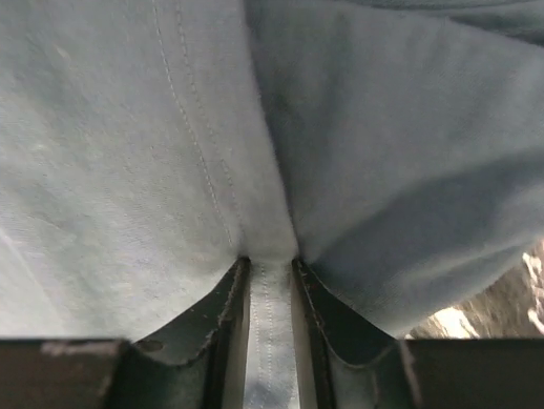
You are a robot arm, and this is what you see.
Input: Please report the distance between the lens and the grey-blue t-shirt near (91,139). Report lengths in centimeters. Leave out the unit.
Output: 13.6
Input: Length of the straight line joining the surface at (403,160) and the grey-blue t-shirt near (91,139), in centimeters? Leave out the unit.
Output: 9.9
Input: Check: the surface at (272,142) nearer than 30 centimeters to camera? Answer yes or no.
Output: Yes.
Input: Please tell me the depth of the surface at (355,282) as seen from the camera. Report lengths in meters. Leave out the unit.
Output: 0.135
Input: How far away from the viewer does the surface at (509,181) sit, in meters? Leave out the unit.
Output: 0.109
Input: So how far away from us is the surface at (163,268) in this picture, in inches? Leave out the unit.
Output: 6.3
